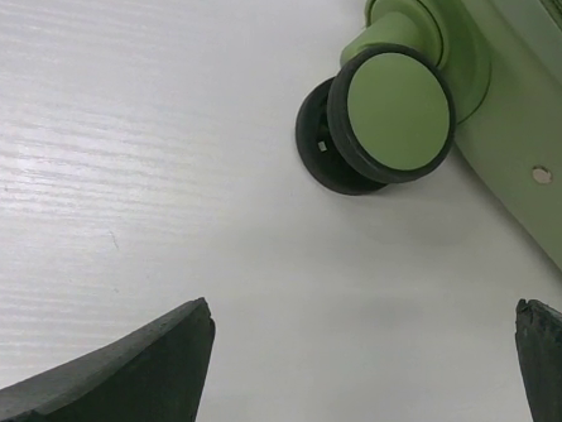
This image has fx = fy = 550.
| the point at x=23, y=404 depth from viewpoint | 3 inches |
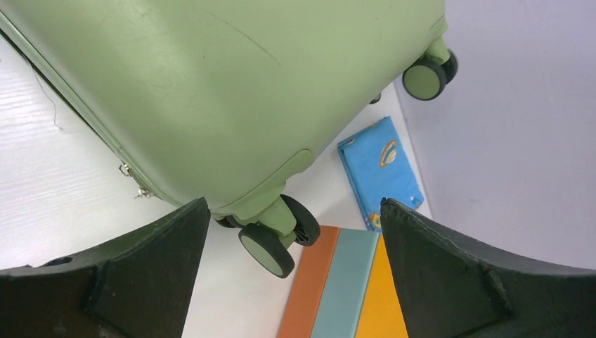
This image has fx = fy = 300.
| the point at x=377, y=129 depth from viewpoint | 22 inches |
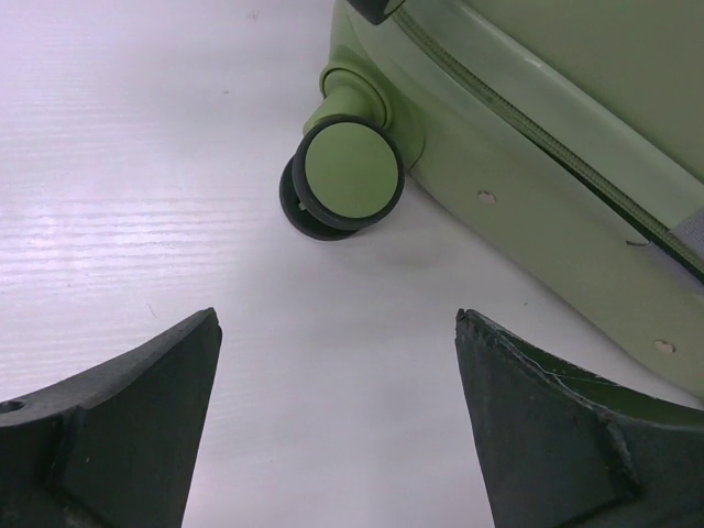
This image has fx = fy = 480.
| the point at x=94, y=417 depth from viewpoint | 3 inches |
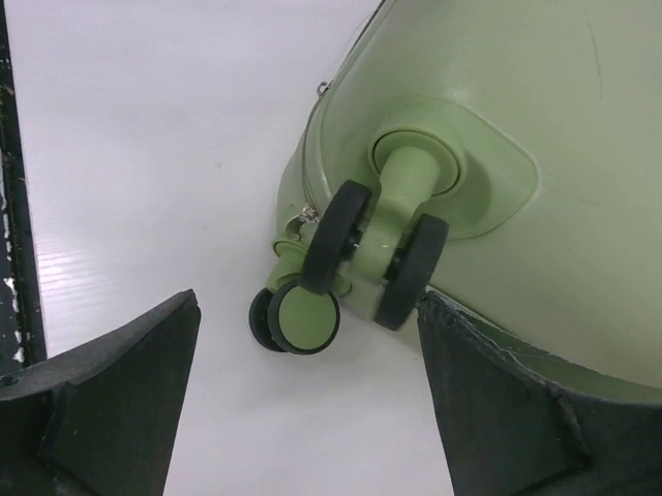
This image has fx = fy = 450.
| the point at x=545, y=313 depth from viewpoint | 10 inches |
